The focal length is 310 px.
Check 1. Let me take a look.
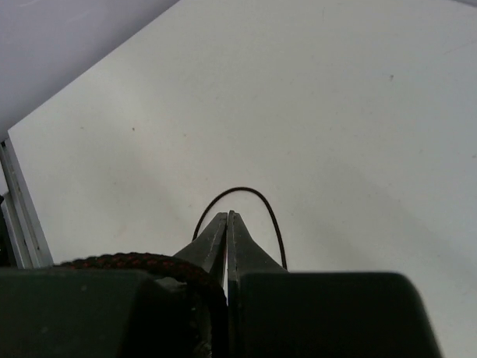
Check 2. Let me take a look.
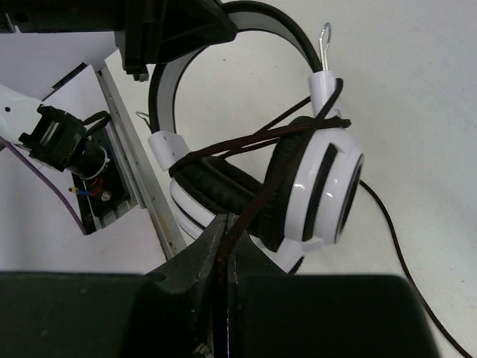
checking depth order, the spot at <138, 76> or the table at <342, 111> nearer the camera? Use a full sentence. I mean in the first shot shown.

Of the two, the spot at <138, 76> and the table at <342, 111>, the one nearest the camera is the table at <342, 111>.

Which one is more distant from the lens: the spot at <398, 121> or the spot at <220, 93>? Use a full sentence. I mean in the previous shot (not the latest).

Between the spot at <398, 121> and the spot at <220, 93>, the object deeper in the scene is the spot at <220, 93>.

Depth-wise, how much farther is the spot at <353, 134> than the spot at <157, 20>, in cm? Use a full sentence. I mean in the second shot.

Along the viewing axis, the spot at <353, 134> lies beyond the spot at <157, 20> by 21.4 centimeters.

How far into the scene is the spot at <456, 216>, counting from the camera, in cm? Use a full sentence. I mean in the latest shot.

The camera is separated from the spot at <456, 216> by 32.2 centimeters.

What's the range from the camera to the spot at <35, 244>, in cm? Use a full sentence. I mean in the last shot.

The depth of the spot at <35, 244> is 55.2 centimeters.

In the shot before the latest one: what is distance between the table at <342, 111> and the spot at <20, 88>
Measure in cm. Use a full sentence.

The estimated distance from the spot at <20, 88> to the table at <342, 111> is 64.0 centimeters.

